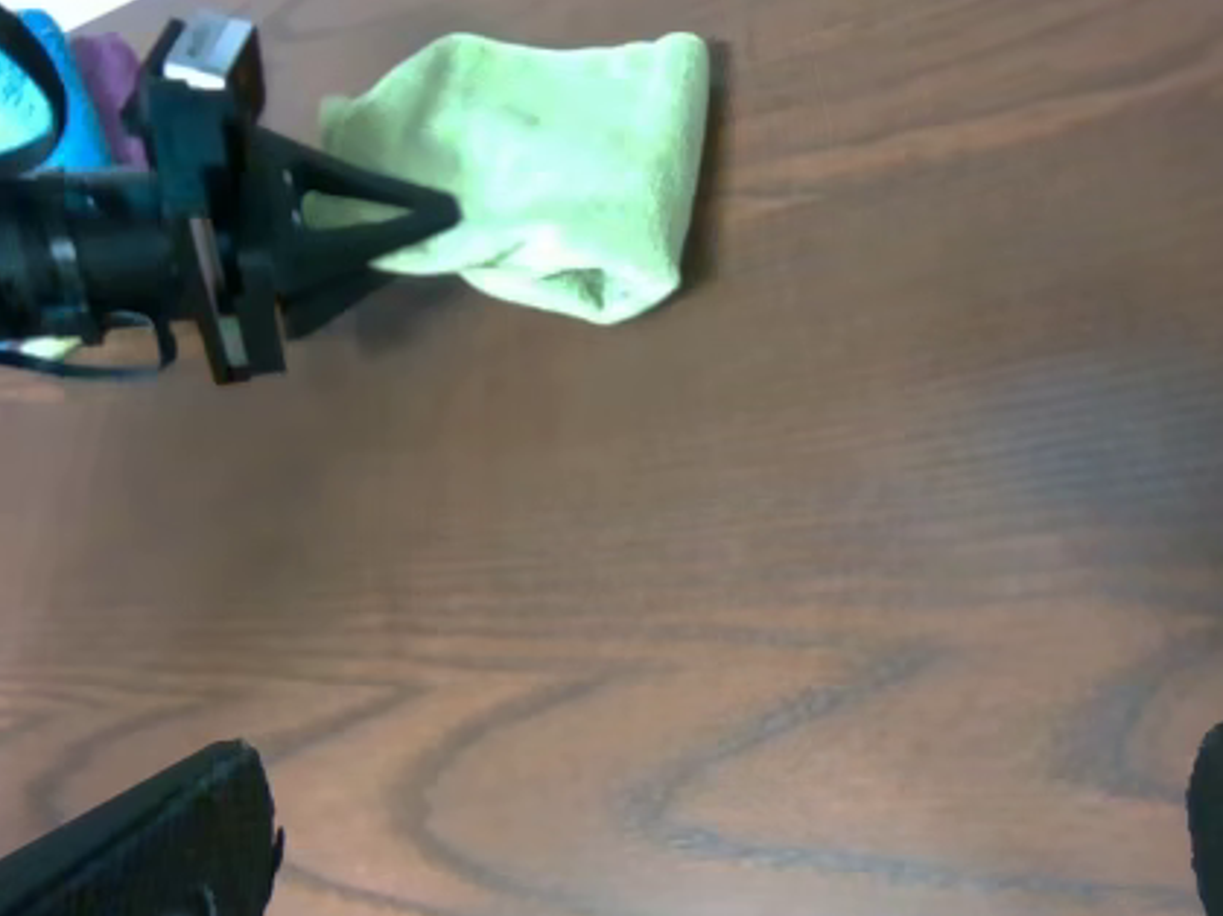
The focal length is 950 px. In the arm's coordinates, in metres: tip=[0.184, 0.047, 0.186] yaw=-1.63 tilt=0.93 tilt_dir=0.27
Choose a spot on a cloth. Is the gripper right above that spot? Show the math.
Cloth: pixel (561, 129)
Spot straight below the gripper: (996, 864)
Gap right in the picture ≈ -0.138 m
Gap up in the picture ≈ 0.280 m
Picture right, in the arm's axes = (cos(yaw), sin(yaw)) = (cos(-1.63), sin(-1.63)) = (-0.059, -0.998)
Picture up, in the arm's axes = (-sin(yaw), cos(yaw)) = (0.998, -0.059)
Move = gap right * picture right + gap up * picture up = -0.138 * (-0.059, -0.998) + 0.280 * (0.998, -0.059) = (0.288, 0.121) m
New position = tip + move = (0.184, 0.047) + (0.288, 0.121) = (0.472, 0.168) m
Length of the move = sqrt(0.288^2 + 0.121^2) = 0.312 m
Lined up (within 0.02 m)? 0.312 >= 0.02, so no
